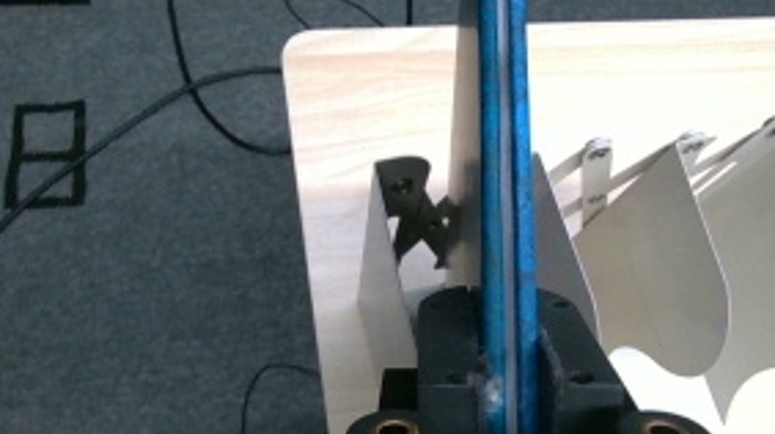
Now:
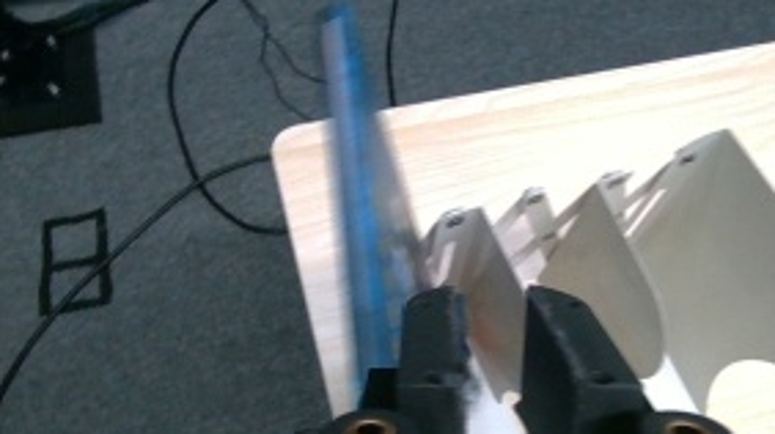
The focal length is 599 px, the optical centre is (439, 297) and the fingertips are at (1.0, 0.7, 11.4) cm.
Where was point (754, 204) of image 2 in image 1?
out of view
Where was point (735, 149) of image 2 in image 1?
out of view
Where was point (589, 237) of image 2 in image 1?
[643, 206]
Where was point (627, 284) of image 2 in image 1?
[678, 262]
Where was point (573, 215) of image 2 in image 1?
[629, 178]
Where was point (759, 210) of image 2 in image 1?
out of view
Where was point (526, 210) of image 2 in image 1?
[583, 164]
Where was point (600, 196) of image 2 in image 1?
[675, 159]
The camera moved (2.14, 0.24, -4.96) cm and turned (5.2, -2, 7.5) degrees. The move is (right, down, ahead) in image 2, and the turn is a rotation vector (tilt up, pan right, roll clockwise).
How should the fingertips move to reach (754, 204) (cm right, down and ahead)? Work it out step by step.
In image 1: out of view, so can't triangulate
Depth by eye ≈ 31.5 cm
Right of the camera = (x - centre x) × depth / focal length = (754 - 439) × 31.5 / 599 = 16.6 cm
Down from the camera = (y - centre y) × depth / focal length = (204 - 297) × 31.5 / 599 = -4.9 cm
Offset = (right, down, depth) - fingertips = (16.6, -4.9, 31.5) - (1.0, 0.7, 11.4) = (15.6, -5.6, 20.1) cm
Would closing now pinch that exact spot? no
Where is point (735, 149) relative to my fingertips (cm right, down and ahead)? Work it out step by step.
In image 1: out of view, so can't triangulate
Depth by eye ≈ 31.5 cm
Right of the camera = (x - centre x) × depth / focal length = (735 - 439) × 31.5 / 599 = 15.6 cm
Down from the camera = (y - centre y) × depth / focal length = (149 - 297) × 31.5 / 599 = -7.8 cm
Offset = (right, down, depth) - fingertips = (15.6, -7.8, 31.5) - (1.0, 0.7, 11.4) = (14.6, -8.5, 20.1) cm
Would closing now pinch that exact spot? no
